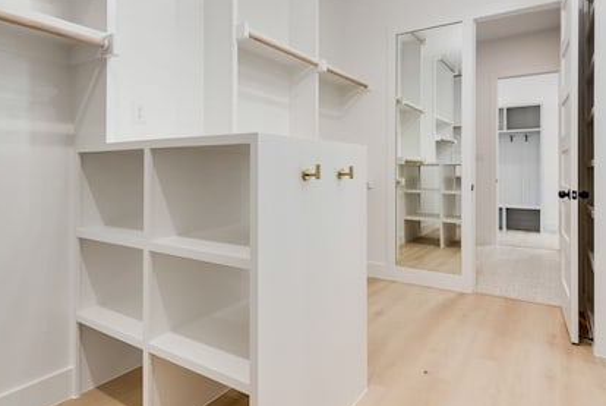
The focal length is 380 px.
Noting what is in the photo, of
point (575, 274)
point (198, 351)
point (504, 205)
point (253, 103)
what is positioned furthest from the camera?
point (504, 205)

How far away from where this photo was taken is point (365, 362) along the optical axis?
166cm

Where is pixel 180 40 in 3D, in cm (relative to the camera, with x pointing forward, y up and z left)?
(197, 87, 64)

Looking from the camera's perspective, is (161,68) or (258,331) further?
(161,68)

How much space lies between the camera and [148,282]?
4.55 ft

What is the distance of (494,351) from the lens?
6.39 ft

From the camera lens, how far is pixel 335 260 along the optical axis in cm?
143

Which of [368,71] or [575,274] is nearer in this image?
[575,274]

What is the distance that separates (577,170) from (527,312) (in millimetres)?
1014

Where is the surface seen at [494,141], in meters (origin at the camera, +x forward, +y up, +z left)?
(4.17, 0.73, -2.24)

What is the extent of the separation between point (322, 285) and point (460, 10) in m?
2.50

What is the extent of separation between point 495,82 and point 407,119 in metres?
1.80

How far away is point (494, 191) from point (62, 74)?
4179 millimetres

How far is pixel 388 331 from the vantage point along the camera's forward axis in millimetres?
2248

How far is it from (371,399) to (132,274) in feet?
3.88

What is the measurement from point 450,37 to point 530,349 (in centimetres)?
224

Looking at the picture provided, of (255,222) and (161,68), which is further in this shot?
(161,68)

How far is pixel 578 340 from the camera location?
1972 millimetres

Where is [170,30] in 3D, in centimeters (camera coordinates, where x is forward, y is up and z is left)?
(192, 90, 67)

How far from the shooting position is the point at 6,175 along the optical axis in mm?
1489

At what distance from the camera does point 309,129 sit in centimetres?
259

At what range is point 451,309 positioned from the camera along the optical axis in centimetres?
252

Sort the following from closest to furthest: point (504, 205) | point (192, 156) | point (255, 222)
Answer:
point (255, 222) → point (192, 156) → point (504, 205)
